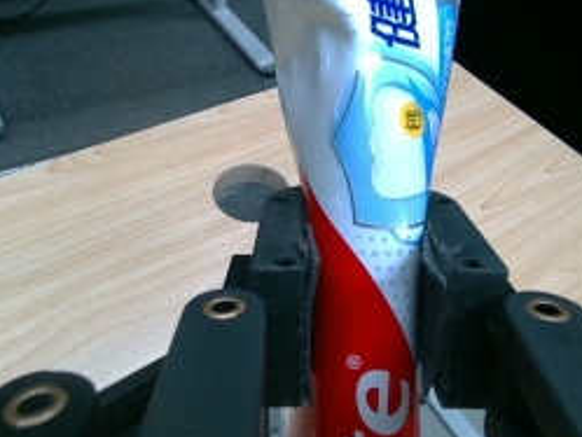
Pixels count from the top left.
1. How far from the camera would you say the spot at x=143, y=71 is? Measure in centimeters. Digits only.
138.7
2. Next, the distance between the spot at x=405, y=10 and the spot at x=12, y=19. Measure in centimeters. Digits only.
169.2
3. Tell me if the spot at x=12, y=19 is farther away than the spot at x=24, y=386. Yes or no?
yes
